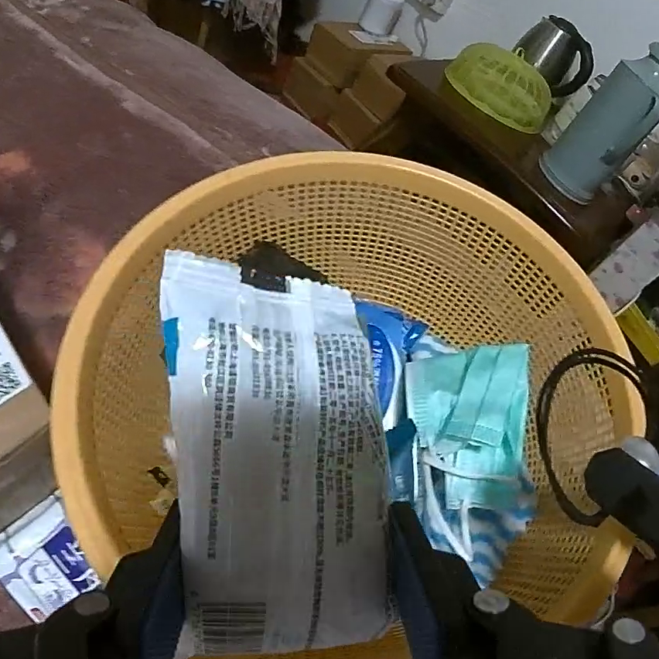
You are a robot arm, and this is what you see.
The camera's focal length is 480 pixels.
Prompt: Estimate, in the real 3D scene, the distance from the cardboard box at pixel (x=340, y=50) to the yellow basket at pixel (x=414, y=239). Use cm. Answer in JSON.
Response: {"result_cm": 117.7}

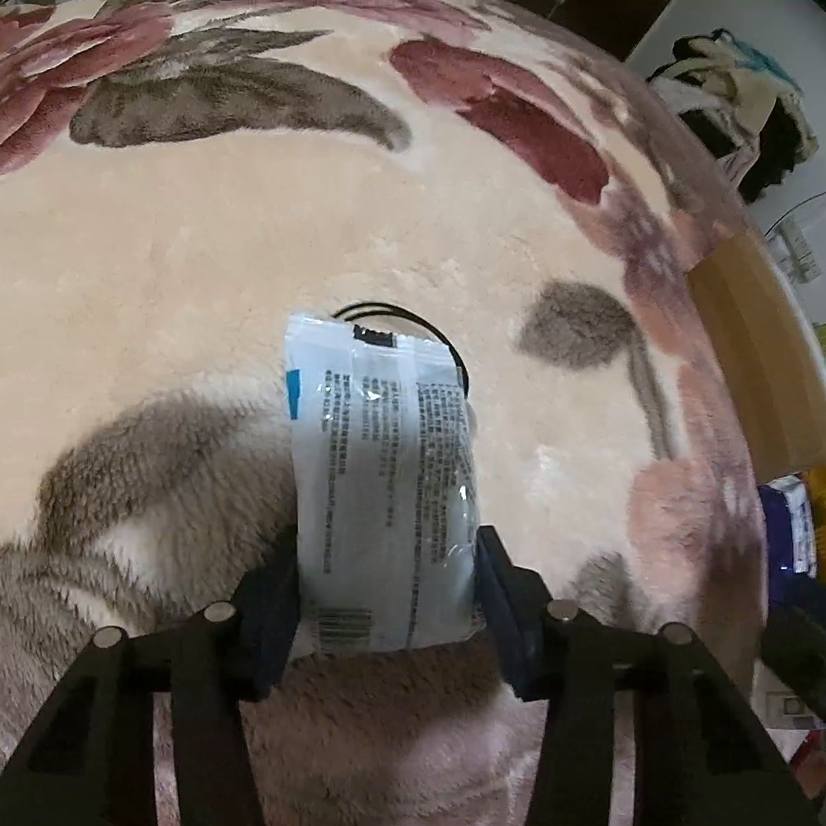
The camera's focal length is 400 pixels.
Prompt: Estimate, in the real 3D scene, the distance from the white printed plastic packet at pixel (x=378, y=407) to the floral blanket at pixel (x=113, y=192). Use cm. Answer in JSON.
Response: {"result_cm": 20.0}

